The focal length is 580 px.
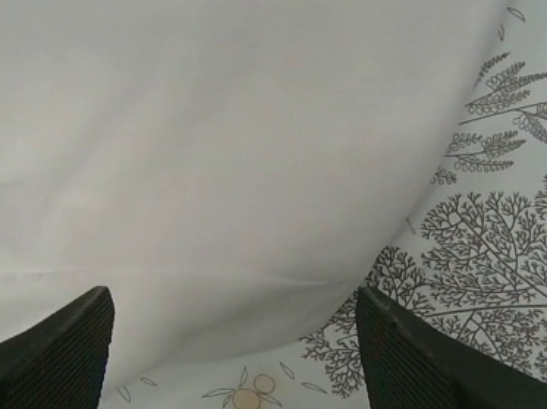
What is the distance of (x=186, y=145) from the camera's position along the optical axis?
220mm

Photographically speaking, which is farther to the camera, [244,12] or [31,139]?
[31,139]

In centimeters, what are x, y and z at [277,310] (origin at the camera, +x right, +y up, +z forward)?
(0.1, -3.9, 21.0)

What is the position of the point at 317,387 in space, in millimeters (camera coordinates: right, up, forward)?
(17, -70, 220)

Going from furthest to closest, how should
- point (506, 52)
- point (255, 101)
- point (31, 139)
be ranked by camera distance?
point (31, 139) → point (255, 101) → point (506, 52)

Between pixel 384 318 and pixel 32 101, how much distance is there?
0.178 m

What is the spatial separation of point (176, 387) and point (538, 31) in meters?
0.186

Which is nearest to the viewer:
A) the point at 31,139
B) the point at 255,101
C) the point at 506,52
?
the point at 506,52

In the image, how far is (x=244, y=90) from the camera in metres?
0.213

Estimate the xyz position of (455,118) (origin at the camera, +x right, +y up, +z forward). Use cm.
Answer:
(6.0, 2.9, 19.6)

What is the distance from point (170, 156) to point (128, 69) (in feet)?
0.123

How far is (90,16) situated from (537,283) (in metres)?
0.190

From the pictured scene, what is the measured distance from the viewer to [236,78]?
0.213 meters

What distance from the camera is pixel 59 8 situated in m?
0.225

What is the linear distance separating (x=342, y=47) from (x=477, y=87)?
0.153 ft

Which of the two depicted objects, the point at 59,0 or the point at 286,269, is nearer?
the point at 286,269

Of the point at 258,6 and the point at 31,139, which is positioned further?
the point at 31,139

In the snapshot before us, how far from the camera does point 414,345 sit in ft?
0.337

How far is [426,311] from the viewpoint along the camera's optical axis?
0.677 feet

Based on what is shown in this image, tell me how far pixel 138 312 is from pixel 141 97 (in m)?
0.082

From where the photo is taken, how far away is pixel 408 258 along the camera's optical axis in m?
0.206

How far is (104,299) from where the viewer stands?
13.9cm

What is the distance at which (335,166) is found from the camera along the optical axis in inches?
8.03
